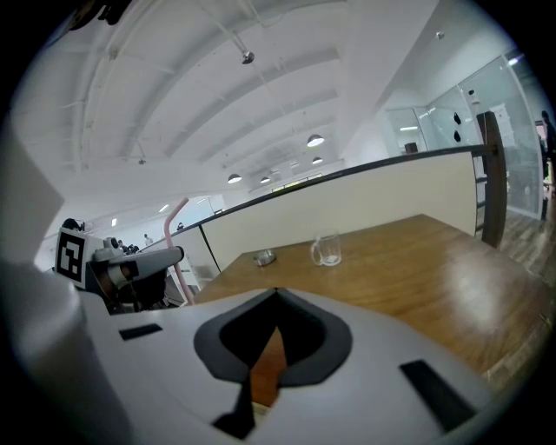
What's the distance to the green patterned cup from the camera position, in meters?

Not in view.

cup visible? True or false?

True.

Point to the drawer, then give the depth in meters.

Not in the image.

